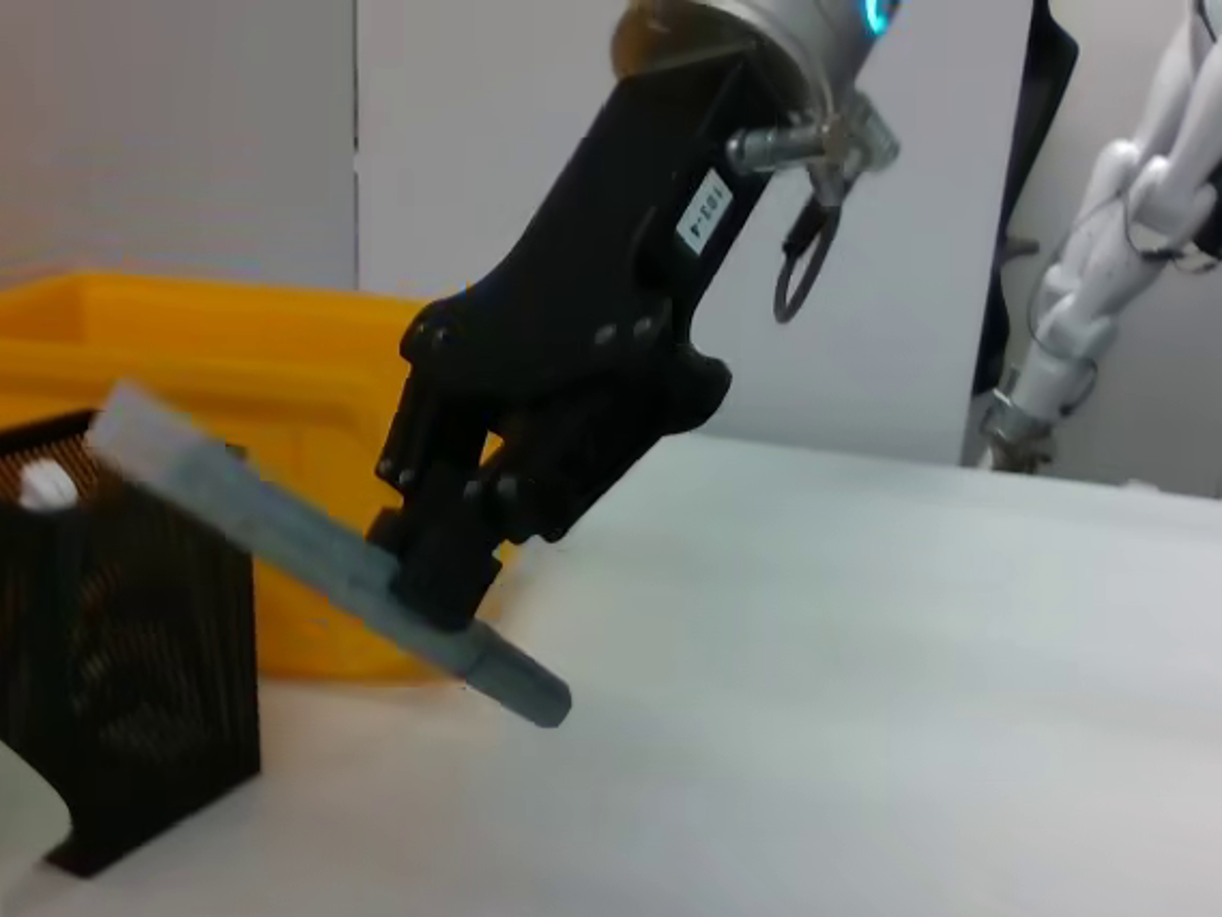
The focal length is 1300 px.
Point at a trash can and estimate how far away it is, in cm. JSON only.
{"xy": [84, 628], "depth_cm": 35.0}
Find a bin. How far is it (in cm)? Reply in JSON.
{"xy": [293, 374], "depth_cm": 43.5}
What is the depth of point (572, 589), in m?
0.581
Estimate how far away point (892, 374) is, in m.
0.814
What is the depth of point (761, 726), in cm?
47.1
